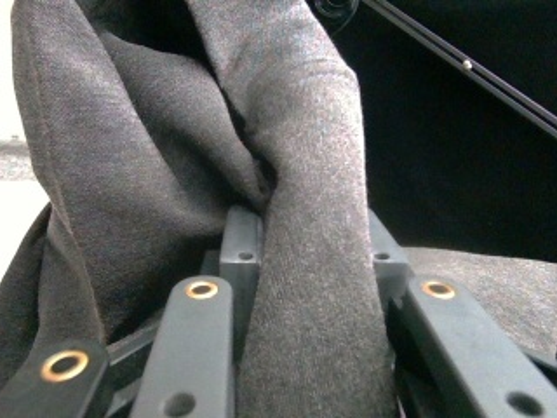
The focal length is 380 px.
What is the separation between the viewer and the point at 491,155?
3.704ft

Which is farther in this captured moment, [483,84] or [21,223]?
[483,84]

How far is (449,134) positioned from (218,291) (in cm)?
126.6

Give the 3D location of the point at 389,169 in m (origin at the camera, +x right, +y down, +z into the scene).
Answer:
(0.378, -0.135, 1.325)

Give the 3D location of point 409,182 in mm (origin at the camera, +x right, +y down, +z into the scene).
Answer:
(436, -90, 1286)

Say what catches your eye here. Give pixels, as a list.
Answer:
- cloth [298,216]

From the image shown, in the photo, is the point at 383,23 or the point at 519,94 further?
the point at 383,23

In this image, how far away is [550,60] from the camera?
1.005 metres

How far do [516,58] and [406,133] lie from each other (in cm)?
35.1

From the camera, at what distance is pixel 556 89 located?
100.3 cm

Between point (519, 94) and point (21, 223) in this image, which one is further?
point (519, 94)

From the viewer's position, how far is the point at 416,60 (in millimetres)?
1233

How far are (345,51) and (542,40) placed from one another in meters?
0.616

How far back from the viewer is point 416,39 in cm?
119.9

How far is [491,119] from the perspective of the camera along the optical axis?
1110mm

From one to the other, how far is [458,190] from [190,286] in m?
1.266

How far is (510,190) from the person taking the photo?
1117mm

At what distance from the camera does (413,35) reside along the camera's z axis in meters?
1.204
